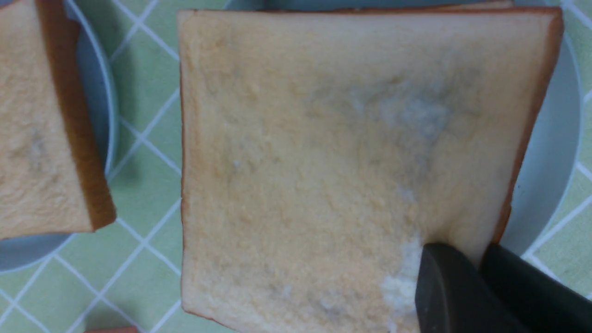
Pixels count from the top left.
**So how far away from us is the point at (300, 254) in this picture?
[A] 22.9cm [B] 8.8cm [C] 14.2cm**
C

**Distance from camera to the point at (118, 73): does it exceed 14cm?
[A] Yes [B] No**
A

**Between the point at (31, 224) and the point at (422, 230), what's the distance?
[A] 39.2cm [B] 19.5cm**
B

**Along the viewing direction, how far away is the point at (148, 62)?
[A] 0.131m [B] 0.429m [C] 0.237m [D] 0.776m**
C

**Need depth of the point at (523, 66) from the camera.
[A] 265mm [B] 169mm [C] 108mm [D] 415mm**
C

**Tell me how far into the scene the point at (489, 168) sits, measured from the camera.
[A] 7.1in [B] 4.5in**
B

